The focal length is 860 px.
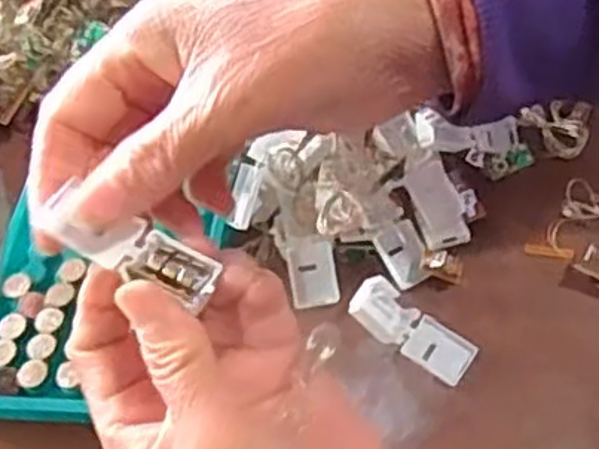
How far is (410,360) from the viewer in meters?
0.358

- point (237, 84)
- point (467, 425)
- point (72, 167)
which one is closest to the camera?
point (237, 84)

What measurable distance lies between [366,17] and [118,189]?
8.9 cm

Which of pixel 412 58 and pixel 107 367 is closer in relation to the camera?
pixel 412 58

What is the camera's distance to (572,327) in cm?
35.7

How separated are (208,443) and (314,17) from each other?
127 mm

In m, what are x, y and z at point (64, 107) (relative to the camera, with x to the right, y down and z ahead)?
(-0.071, -0.036, 0.278)

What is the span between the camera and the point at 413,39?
0.854 feet

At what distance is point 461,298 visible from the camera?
371 millimetres

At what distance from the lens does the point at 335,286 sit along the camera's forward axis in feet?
1.234

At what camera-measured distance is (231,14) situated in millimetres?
261

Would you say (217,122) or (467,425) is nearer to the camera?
(217,122)

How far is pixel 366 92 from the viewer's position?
27.2cm

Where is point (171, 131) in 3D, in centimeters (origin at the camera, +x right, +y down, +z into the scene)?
(-3.6, -2.7, 26.0)

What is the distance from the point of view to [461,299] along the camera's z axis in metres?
0.370

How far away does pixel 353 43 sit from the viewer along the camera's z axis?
25.5cm

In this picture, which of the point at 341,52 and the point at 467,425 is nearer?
the point at 341,52

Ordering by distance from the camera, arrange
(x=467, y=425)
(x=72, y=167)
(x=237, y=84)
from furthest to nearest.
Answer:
(x=467, y=425) → (x=72, y=167) → (x=237, y=84)

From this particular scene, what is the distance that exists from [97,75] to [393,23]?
0.301 feet

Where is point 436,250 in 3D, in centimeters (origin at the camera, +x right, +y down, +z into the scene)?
(6.0, 1.1, 37.4)

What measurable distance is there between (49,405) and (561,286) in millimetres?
215

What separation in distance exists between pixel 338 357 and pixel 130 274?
0.120 meters

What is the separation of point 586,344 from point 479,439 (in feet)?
0.202
